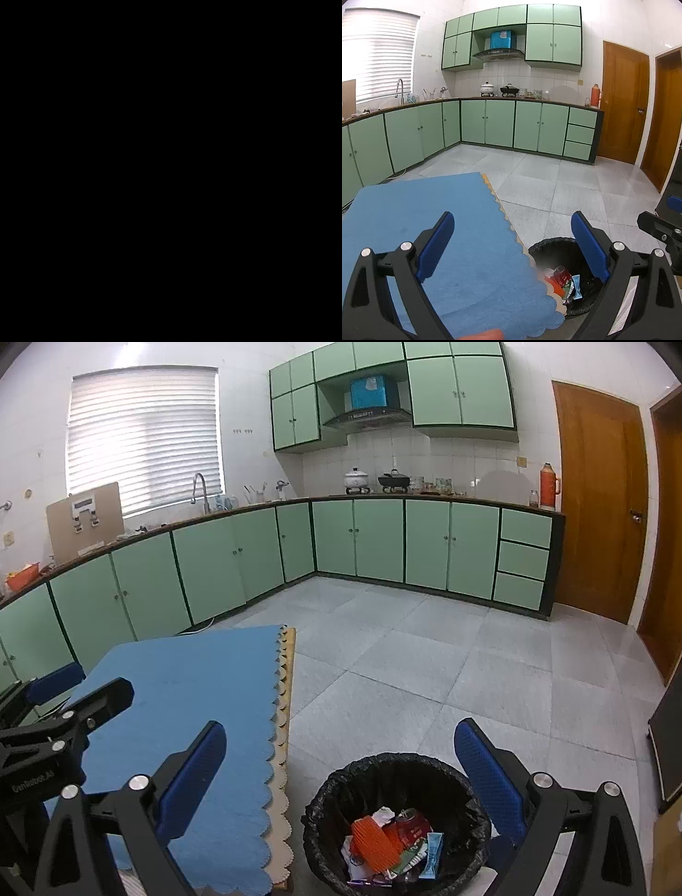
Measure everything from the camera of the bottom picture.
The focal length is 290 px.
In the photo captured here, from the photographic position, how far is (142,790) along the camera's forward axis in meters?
0.063

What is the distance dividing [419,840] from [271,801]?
399 millimetres

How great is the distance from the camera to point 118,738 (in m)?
0.331

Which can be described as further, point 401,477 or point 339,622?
point 401,477

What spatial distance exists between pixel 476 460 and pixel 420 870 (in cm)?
259.7

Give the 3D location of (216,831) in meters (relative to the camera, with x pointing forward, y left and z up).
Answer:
(0.220, 0.134, -0.223)

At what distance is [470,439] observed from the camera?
6.160 feet

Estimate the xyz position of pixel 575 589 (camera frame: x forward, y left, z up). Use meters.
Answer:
(1.808, -1.974, 0.298)

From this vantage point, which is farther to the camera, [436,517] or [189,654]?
[436,517]

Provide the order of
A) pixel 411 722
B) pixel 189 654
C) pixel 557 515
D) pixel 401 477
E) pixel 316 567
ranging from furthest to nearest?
pixel 316 567
pixel 401 477
pixel 557 515
pixel 411 722
pixel 189 654

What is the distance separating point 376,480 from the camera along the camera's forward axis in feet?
8.304

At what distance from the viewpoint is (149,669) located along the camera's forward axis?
20.25 inches

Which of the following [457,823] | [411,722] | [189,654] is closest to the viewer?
[457,823]

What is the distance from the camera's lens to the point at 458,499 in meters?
1.723

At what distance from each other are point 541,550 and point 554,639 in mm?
584

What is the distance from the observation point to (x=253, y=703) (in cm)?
41.1

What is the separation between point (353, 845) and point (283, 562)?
2167 millimetres

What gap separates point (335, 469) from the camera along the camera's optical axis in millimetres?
2709

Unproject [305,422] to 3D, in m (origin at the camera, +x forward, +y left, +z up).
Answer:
(2.206, 0.329, 1.856)

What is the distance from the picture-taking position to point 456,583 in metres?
1.980

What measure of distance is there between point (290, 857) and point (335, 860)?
275 millimetres

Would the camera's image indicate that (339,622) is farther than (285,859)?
Yes

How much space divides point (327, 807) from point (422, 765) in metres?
0.214
